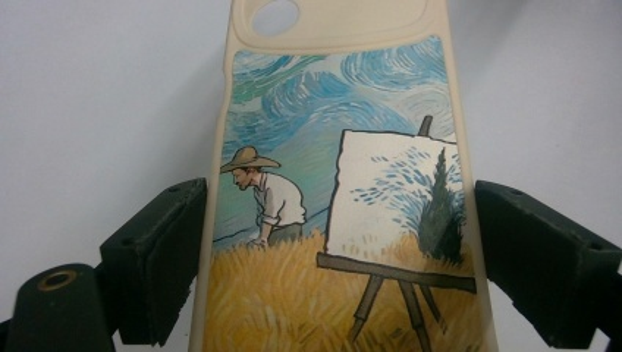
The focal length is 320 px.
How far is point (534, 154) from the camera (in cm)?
19.2
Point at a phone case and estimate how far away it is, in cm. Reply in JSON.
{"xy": [342, 269], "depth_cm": 7.3}
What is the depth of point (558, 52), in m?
0.222
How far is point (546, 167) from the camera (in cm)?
19.0
